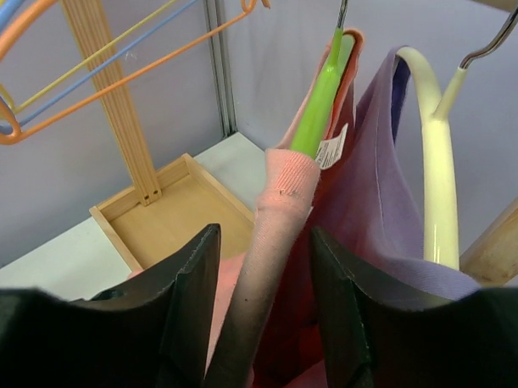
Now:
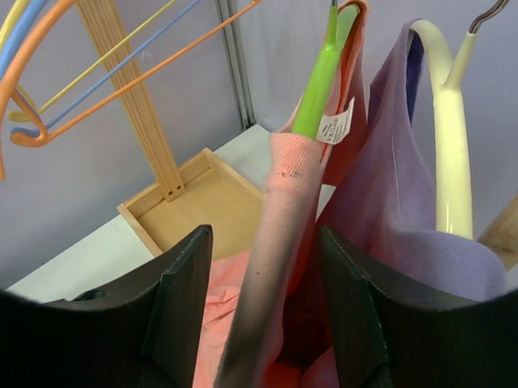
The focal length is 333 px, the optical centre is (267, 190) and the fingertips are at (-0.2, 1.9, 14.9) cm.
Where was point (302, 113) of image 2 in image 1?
[300, 131]
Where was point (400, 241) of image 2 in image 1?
[387, 266]
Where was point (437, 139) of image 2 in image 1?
[426, 166]
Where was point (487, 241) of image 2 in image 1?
[467, 269]
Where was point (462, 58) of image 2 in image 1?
[452, 91]
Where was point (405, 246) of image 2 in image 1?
[393, 271]
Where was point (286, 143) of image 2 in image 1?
[285, 160]
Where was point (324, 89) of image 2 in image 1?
[324, 110]
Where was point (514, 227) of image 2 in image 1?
[494, 257]
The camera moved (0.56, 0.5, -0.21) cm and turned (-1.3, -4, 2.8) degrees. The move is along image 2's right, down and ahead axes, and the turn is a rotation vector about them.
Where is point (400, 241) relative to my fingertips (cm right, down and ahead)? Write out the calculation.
In image 1: (387, 266)
Lens distortion: small
With the camera's turn undone = (387, 266) rotated by (1.3, 4, -2.8) degrees = (417, 253)
Disparity in x = 417 − 400 = 17 px
Pixels from centre = 417 − 267 = 150 px
Depth = (focal length × move right − pixels from centre × move ahead) ÷ disparity = (333 × 0.56 − 150 × (-0.21)) ÷ 17 = (186.48 − (-31.5)) ÷ 17 = 217.98 ÷ 17 = 12.8 cm
Right of the camera = (x − centre x) × depth ÷ focal length = (400 − 267) × 12.8 ÷ 333 = 5.1 cm
Down from the camera = (y − centre y) × depth ÷ focal length = (241 − 190) × 12.8 ÷ 333 = 2.0 cm
From the fingertips = (right, down, depth) − fingertips = (5.1, 2.0, 12.8) − (-0.2, 1.9, 14.9) = (5.3, 0.1, -2.1) cm
Between the fingers? no
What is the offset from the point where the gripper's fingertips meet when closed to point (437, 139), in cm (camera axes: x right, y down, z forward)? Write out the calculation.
In image 1: (426, 166)
Lens distortion: small
With the camera's turn undone = (426, 166) rotated by (1.3, 4, -2.8) degrees = (454, 149)
Disparity in x = 454 − 437 = 17 px
Pixels from centre = 454 − 267 = 187 px
Depth = (focal length × move right − pixels from centre × move ahead) ÷ disparity = (333 × 0.56 − 187 × (-0.21)) ÷ 17 = (186.48 − (-39.27)) ÷ 17 = 225.75 ÷ 17 = 13.3 cm
Right of the camera = (x − centre x) × depth ÷ focal length = (437 − 267) × 13.3 ÷ 333 = 6.8 cm
Down from the camera = (y − centre y) × depth ÷ focal length = (139 − 190) × 13.3 ÷ 333 = -2.0 cm
From the fingertips = (right, down, depth) − fingertips = (6.8, -2.0, 13.3) − (-0.2, 1.9, 14.9) = (7.0, -3.9, -1.6) cm
Between the fingers? no
